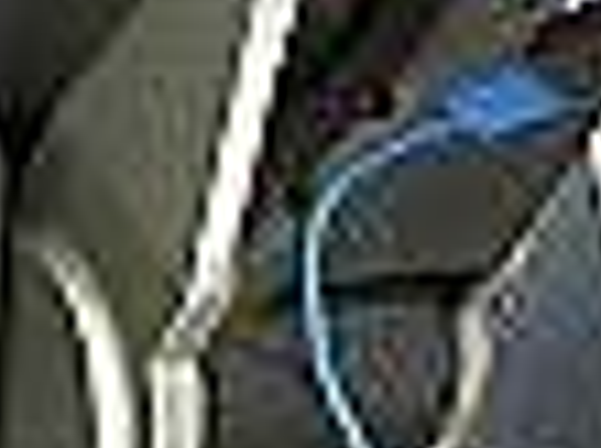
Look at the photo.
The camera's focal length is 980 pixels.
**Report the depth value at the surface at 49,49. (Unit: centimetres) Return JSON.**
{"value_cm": 35.8}

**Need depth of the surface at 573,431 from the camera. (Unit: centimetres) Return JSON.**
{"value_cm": 153.1}

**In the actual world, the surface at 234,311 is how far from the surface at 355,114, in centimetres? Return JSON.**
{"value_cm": 5.9}

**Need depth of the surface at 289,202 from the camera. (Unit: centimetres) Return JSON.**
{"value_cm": 24.4}

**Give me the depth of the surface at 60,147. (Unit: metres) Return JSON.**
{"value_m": 0.268}

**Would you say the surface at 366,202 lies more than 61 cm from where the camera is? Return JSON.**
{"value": false}

